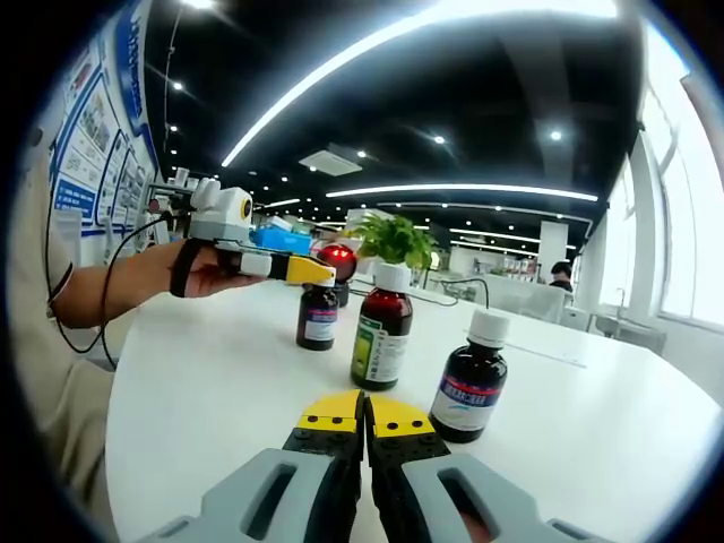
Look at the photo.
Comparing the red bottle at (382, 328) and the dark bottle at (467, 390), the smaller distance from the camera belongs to the dark bottle.
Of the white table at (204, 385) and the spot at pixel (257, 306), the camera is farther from the spot at pixel (257, 306).
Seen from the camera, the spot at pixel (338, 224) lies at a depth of 522.5 centimeters.
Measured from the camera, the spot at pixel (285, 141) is 364.4 centimeters away.
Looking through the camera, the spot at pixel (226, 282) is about 25.0 centimeters away.
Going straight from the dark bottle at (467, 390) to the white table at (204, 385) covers 20.2 centimeters.
